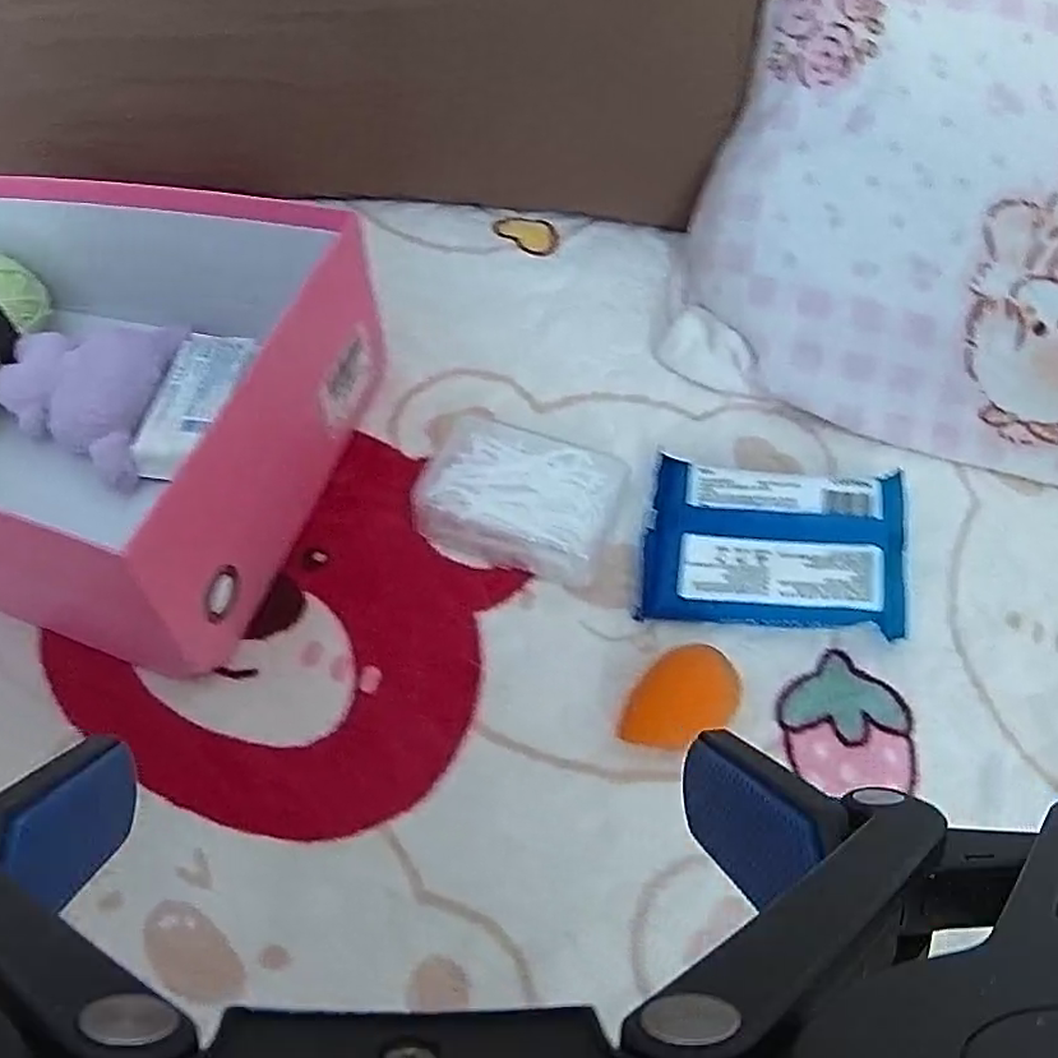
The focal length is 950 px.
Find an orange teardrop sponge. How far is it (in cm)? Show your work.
Location: (677, 693)
Edges: (637, 746), (725, 657)
Size in the image = sqrt((725 - 637)^2 + (746 - 657)^2) = 125 px
True size ≈ 4.9 cm
Depth = focal length * true size / size in the image = 950 * 4.9 / 125 = 37.2 cm
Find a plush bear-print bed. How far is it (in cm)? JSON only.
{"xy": [546, 876], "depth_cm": 34.1}
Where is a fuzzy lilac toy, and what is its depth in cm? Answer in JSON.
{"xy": [93, 400], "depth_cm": 47.1}
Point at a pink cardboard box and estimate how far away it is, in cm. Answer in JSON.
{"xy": [249, 531], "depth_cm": 39.3}
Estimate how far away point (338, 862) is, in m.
0.35
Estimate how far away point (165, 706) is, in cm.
39.7
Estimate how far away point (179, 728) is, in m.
0.39
